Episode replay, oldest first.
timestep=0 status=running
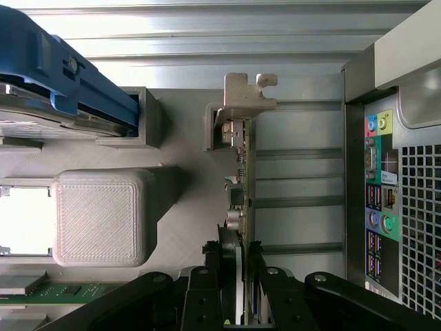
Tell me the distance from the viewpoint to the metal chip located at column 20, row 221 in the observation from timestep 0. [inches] 7.9 inches
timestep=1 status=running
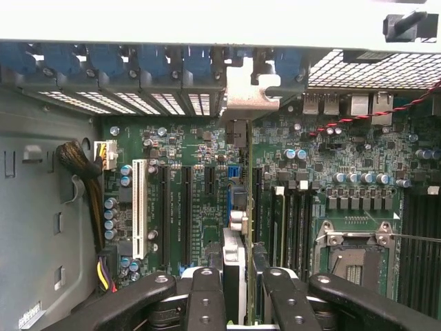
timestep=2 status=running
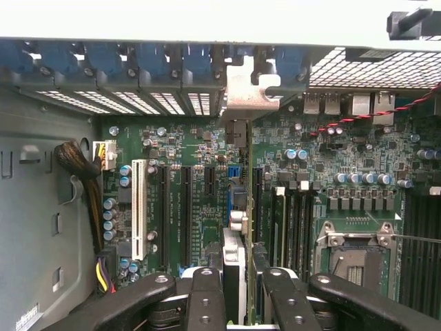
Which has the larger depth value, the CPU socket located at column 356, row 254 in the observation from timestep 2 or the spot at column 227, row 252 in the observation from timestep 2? The CPU socket located at column 356, row 254 in the observation from timestep 2
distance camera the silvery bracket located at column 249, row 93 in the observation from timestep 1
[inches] 4.6 inches
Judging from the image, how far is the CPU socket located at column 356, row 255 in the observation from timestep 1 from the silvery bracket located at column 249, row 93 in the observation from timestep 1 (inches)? 8.1 inches
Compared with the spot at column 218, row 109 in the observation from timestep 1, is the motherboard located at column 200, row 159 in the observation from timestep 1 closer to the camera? No
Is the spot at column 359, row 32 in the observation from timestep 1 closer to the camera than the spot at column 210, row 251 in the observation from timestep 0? Yes
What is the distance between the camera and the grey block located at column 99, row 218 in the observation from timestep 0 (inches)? 3.0 inches
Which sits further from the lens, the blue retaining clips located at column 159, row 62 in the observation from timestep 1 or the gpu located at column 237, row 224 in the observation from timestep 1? The gpu
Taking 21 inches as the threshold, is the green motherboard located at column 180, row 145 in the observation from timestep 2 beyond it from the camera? No
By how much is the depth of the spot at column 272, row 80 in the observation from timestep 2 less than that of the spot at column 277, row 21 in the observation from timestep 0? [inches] 3.9 inches
